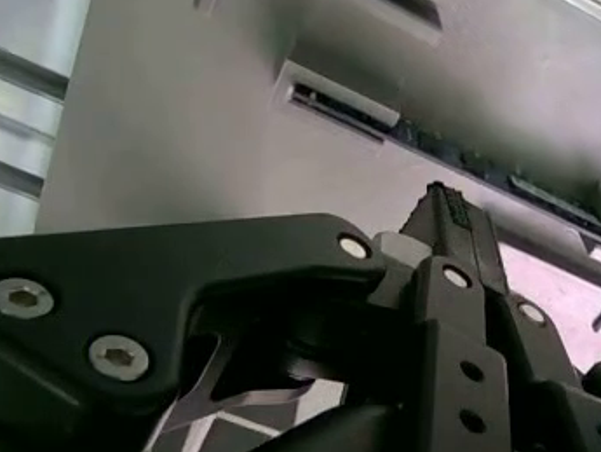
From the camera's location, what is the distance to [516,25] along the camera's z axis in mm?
203

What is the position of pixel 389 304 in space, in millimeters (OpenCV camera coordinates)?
(15, 13, 115)

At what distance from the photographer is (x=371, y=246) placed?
0.123 metres

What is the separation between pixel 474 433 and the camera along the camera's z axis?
8.4 cm

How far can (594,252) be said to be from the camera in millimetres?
208

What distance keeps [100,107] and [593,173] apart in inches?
6.38

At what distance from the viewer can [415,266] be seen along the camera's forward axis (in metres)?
0.132

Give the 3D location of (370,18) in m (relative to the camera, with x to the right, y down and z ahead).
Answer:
(0.021, -0.061, 0.207)

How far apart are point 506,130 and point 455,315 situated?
0.413 ft

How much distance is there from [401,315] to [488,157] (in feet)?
0.407

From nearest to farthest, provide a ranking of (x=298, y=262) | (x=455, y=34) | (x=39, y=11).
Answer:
(x=298, y=262) → (x=455, y=34) → (x=39, y=11)

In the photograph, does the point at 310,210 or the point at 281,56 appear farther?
the point at 310,210

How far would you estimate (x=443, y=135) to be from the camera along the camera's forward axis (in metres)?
0.222

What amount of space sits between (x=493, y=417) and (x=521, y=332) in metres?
0.034

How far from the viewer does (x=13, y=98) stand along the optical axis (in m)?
0.243

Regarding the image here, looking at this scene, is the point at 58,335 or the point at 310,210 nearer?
the point at 58,335

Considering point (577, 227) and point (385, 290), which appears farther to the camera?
point (577, 227)

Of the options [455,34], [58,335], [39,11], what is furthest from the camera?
[39,11]

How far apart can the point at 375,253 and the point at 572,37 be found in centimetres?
12.2

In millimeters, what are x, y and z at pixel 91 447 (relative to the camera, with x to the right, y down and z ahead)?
(-22, 23, 75)

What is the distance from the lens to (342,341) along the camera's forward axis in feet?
0.369

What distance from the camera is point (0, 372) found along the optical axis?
75mm
